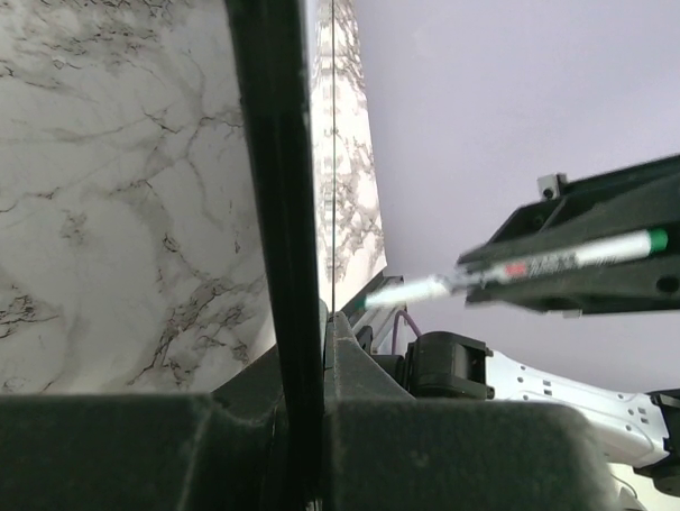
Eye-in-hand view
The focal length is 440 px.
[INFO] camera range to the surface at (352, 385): 84 millimetres
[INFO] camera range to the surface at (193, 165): 280 millimetres
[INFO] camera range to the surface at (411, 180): 719 millimetres
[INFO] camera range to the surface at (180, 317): 258 millimetres
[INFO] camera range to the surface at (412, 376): 443 millimetres
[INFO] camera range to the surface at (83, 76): 209 millimetres
